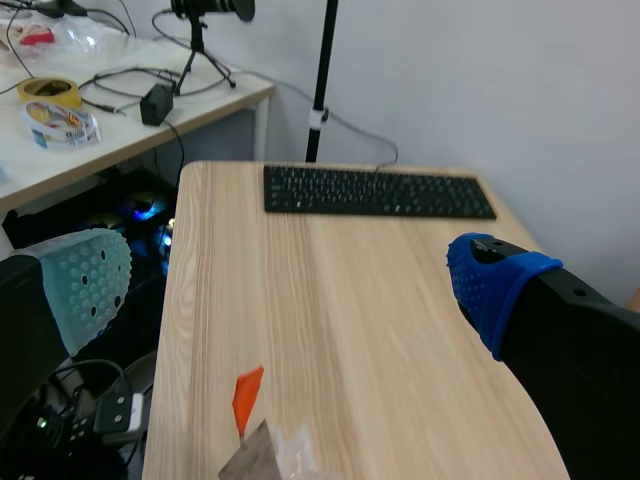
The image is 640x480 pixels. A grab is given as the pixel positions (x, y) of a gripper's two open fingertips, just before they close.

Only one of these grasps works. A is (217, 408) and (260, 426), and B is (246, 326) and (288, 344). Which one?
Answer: A

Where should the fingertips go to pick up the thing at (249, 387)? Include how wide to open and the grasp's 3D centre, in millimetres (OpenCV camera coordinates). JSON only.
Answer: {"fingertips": [[220, 396], [269, 417]], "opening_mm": 33, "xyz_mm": [-50, 104, 239]}

